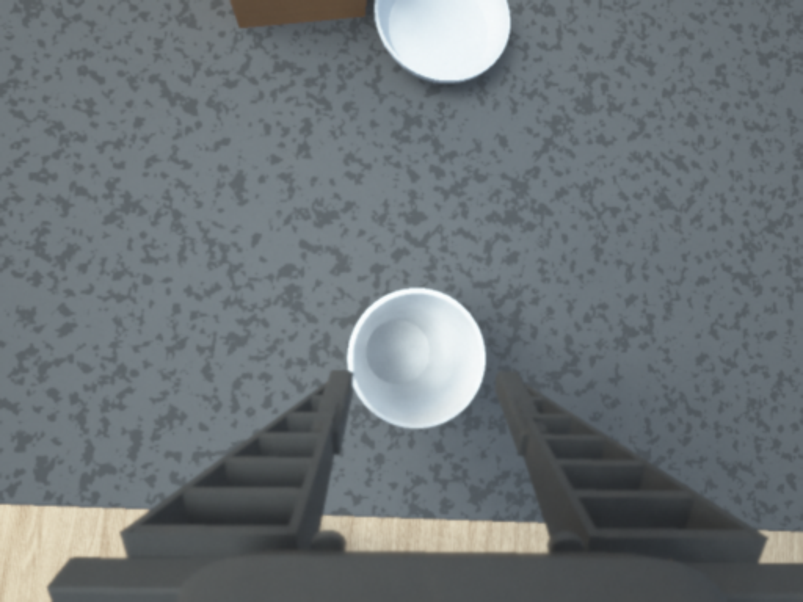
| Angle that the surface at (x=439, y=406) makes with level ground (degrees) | 86 |
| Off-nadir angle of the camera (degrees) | 9 |
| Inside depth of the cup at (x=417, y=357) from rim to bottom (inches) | 2.3 |
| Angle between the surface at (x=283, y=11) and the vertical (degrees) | 0 |
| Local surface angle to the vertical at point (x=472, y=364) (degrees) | 3 |
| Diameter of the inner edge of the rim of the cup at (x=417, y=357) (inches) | 1.8 |
